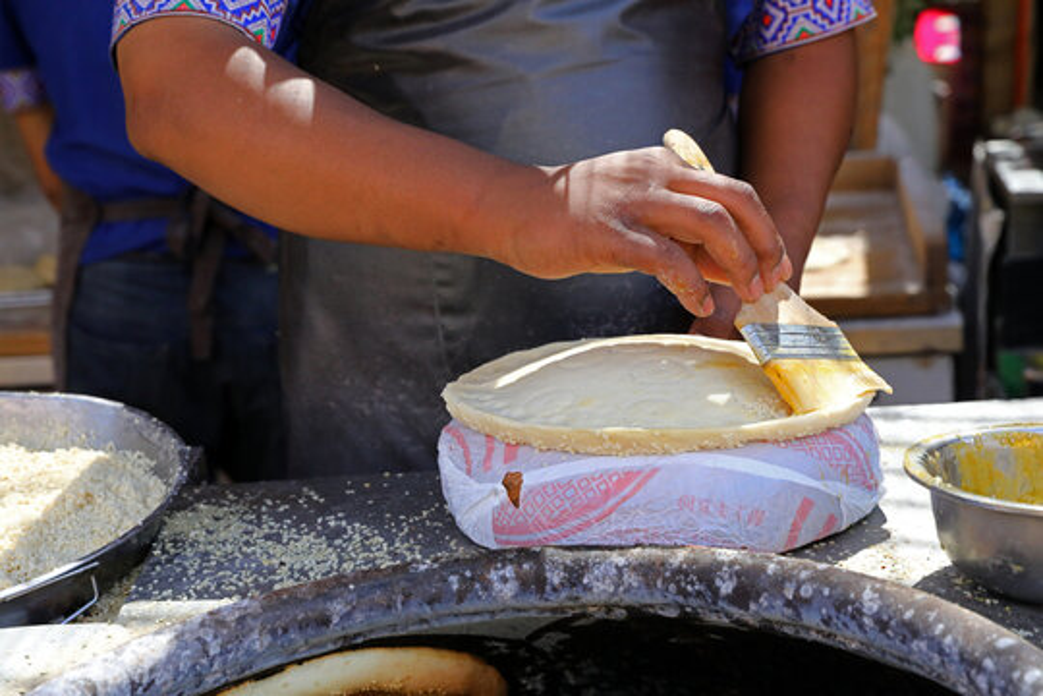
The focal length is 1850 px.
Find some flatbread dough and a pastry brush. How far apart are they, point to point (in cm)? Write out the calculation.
Flatbread dough: pixel (632, 397), depth ~ 117.7 cm
Pastry brush: pixel (794, 335), depth ~ 118.1 cm
Difference in the image plane ~ 11.1 cm
Depth difference = 118.1 - 117.7 = 0.4 cm
Distance = sqrt(difference in the image plane**2 + depth difference**2) = sqrt(11.1**2 + 0.4**2) = 11.1 cm
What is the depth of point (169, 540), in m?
1.226
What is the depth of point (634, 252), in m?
1.088
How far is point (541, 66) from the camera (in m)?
1.348
